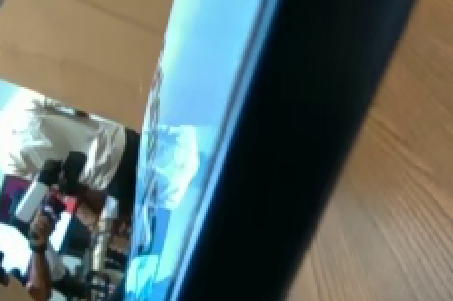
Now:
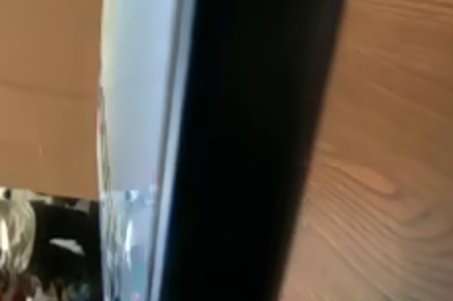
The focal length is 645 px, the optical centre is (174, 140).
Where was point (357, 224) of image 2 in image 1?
[430, 253]
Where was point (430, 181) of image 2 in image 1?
out of view
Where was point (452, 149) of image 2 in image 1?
out of view
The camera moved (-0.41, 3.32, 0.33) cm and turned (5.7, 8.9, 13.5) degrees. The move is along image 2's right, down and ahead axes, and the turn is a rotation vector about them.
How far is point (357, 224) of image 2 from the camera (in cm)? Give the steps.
In image 1: (430, 253)
Lens distortion: small
Without the rotation = (430, 253) rotated by (-5.7, -8.9, -13.5) degrees = (350, 263)
Shift in y = 263 - 224 = 39 px
Pixels from centre = 263 - 140 = 123 px
Depth = (focal length * move down - pixels from centre * move ahead) / shift = (645 * 3.32 - 123 * 0.33) / 39 = (2141.4 - 40.59) / 39 = 2100.81 / 39 = 53.9 cm
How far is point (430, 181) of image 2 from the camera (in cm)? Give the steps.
In image 1: out of view, so can't triangulate
Depth by eye ~ 46.1 cm
